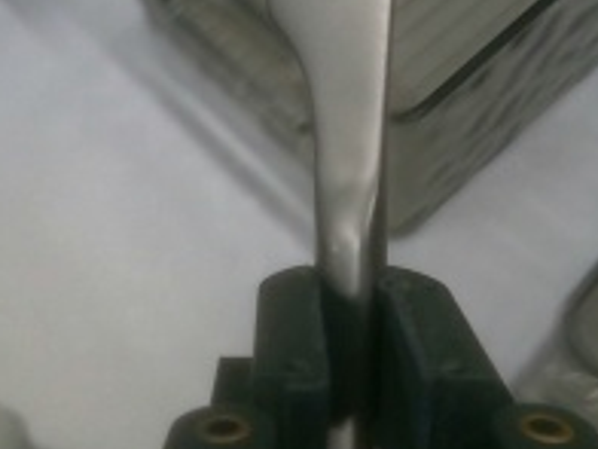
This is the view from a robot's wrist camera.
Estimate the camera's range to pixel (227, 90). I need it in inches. 10.1
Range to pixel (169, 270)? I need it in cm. 23.7
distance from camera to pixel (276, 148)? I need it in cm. 25.2
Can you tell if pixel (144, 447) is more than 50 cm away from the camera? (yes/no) No.
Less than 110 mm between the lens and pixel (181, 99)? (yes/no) No.
